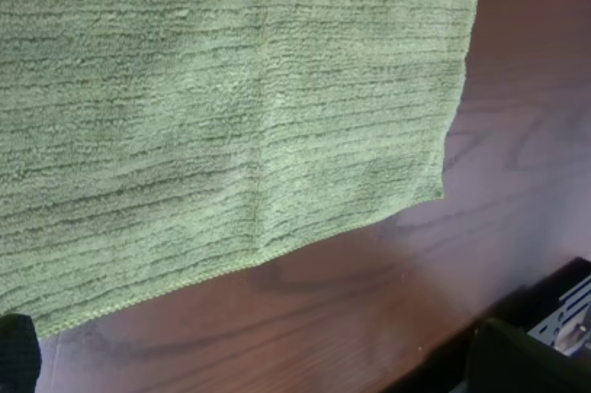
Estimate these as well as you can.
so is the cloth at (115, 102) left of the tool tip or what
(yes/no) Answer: yes
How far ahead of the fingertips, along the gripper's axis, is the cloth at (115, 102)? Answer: 3.9in
